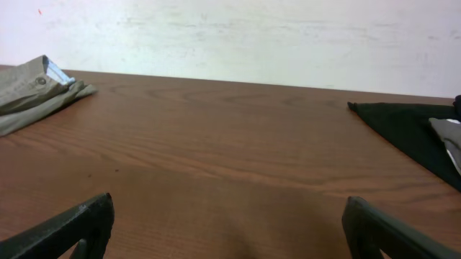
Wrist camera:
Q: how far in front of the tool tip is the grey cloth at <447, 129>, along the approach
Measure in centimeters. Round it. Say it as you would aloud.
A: twenty-six centimetres
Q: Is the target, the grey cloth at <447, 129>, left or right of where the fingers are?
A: right
